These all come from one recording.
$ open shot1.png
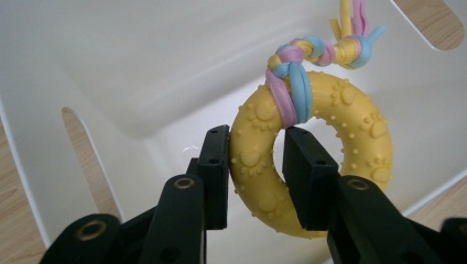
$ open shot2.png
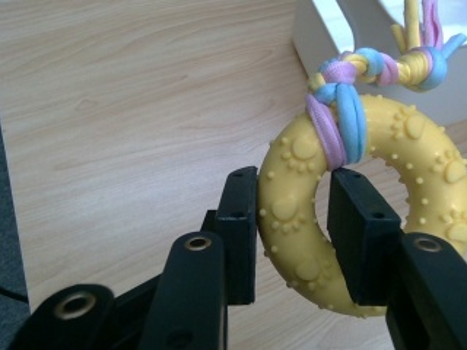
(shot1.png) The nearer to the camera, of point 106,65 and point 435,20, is point 106,65.
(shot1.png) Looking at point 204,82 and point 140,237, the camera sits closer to point 140,237.
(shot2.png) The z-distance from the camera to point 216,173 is 30 cm.
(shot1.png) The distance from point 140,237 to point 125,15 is 16 cm.
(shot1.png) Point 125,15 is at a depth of 17 cm.
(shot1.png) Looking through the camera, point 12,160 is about 24 cm away.
